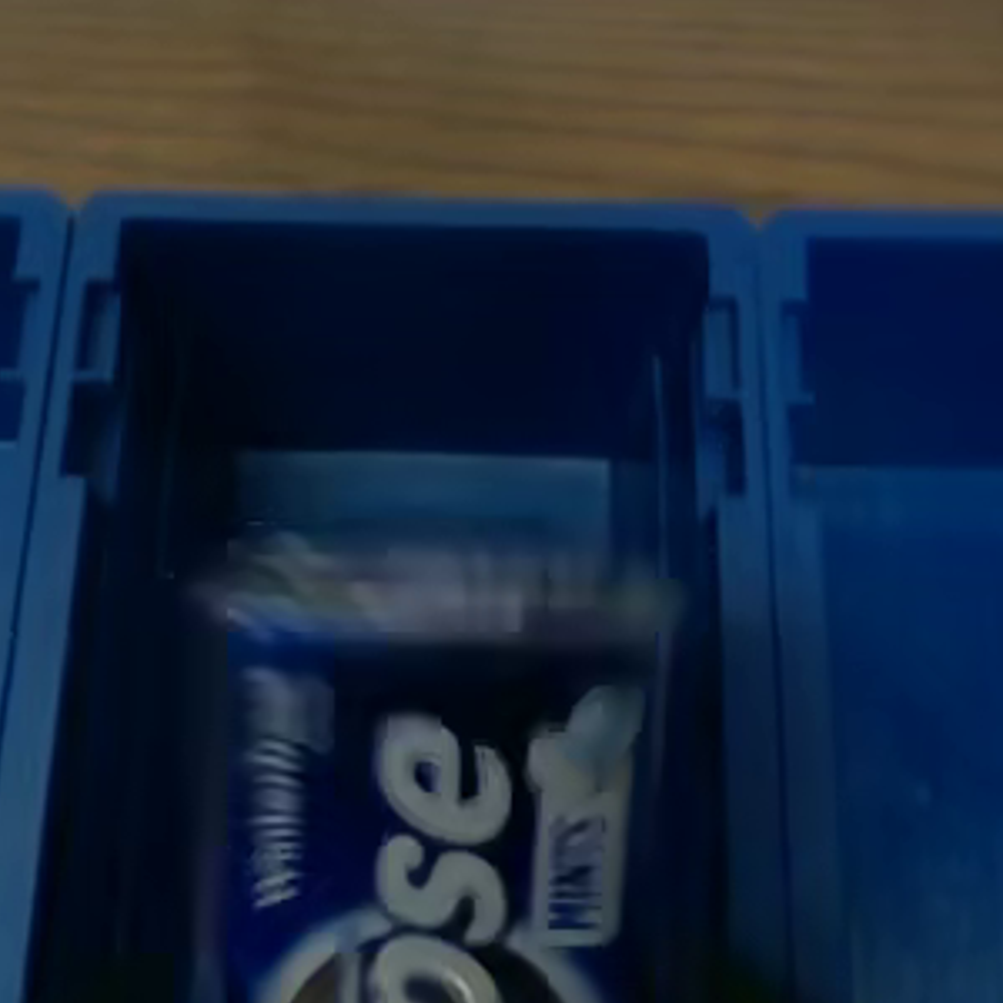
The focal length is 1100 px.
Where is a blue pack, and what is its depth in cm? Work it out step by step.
Position in the image: (426, 894)
Endpoints: (220, 866), (628, 875)
Span in the image = √((628 − 220)² + (875 − 866)²) = 408 px
Actual span ≈ 3.0 cm
Depth = focal length × actual span / span in the image = 1100 × 3.0 / 408 = 8.1 cm
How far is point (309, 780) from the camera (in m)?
0.081
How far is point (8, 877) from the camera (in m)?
0.136
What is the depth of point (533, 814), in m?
0.082
